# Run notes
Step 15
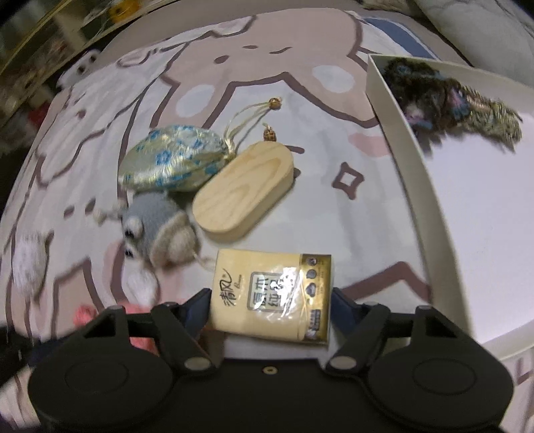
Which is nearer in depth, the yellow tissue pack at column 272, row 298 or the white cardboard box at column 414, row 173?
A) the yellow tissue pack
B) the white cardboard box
A)
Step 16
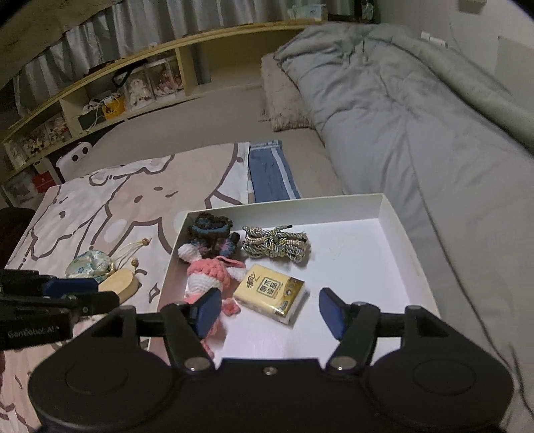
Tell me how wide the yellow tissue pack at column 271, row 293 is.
0.06m
